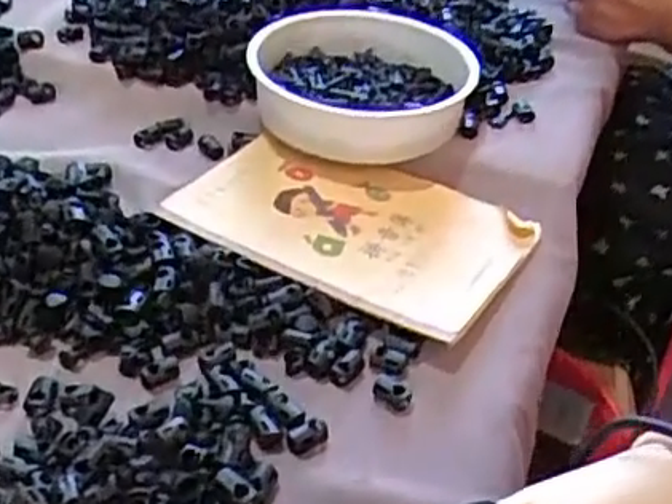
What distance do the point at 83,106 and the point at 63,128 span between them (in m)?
0.026

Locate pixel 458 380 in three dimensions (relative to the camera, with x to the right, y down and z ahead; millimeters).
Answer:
(67, 70, 488)

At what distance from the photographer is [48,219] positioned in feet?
1.713

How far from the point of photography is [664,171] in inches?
34.00

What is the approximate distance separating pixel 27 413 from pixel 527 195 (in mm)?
350

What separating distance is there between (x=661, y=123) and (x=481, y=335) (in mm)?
503

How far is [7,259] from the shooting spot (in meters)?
0.496

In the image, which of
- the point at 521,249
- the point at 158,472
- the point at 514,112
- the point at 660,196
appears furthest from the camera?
the point at 660,196

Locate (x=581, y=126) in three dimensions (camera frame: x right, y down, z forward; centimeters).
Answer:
(19.2, -9.8, 69.7)

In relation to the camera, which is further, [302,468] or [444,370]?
[444,370]

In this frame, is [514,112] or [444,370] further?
[514,112]

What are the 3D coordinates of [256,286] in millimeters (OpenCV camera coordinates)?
(-46, 20, 515)

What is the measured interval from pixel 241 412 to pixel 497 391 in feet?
0.460

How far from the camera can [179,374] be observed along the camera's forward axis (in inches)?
18.63

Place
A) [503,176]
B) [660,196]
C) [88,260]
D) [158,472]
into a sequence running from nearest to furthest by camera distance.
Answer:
[158,472] → [88,260] → [503,176] → [660,196]

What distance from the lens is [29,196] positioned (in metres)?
0.537

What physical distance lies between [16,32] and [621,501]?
23.32 inches

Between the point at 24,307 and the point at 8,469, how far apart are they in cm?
10.4

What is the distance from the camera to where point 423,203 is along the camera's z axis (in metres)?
0.598

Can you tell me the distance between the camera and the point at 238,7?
72.1cm

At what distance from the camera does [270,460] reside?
1.419ft

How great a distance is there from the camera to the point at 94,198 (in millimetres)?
548
